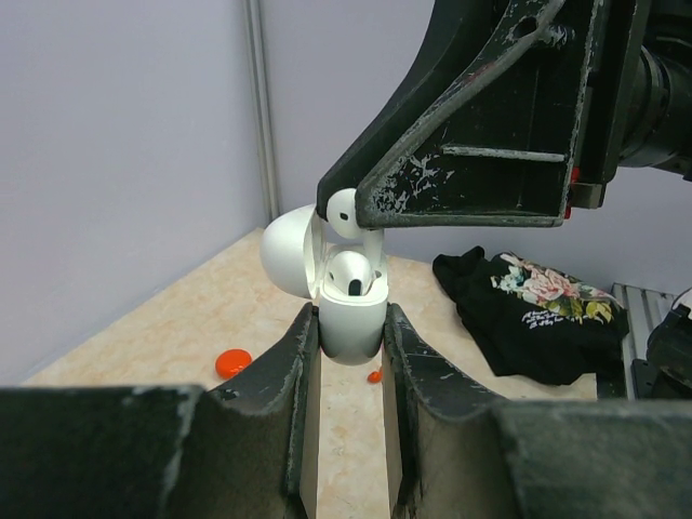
Which is closer: the spot at (32, 297), the spot at (576, 191)? the spot at (576, 191)
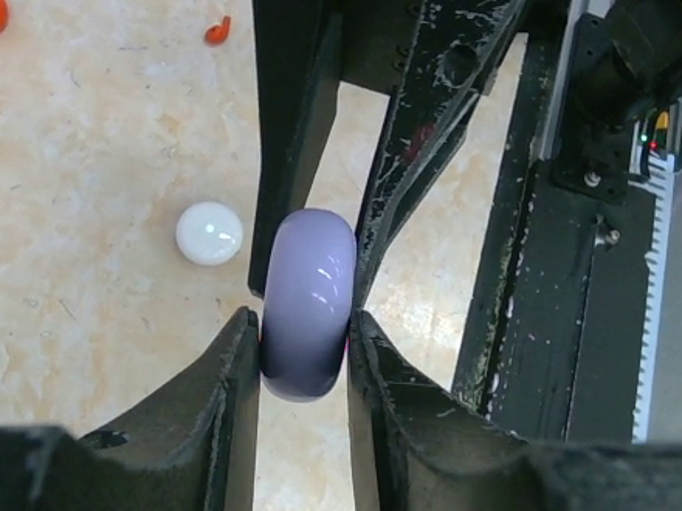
Which is closer: the spot at (120, 30), the spot at (259, 460)? the spot at (259, 460)
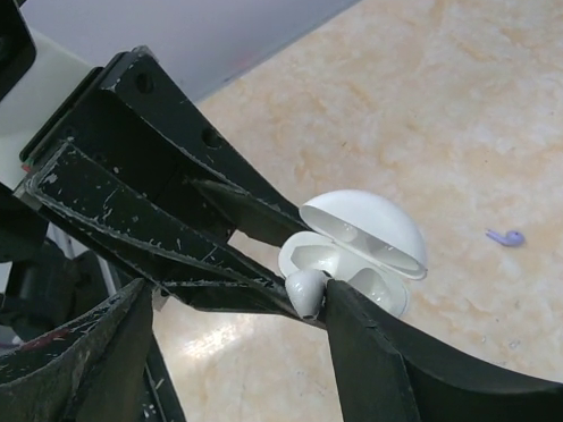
Which is closer: the spot at (107, 179), the spot at (297, 390)? the spot at (107, 179)
